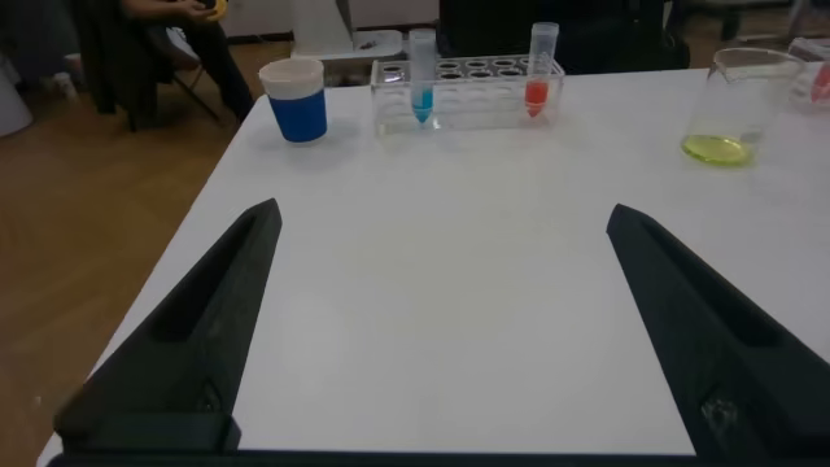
Need to know how long the cup near column 304, row 121 is before moving on. Reply in plain English. Answer: The span of the cup near column 304, row 121 along its longest direction is 105 mm.
What depth would a depth sensor at the camera report for the cup near column 304, row 121? Reply in plain English. Answer: The cup near column 304, row 121 appears at a camera distance of 516 mm.
How broad is the cup near column 304, row 121? Reply in plain English. Answer: The cup near column 304, row 121 is roughly 64 mm across.
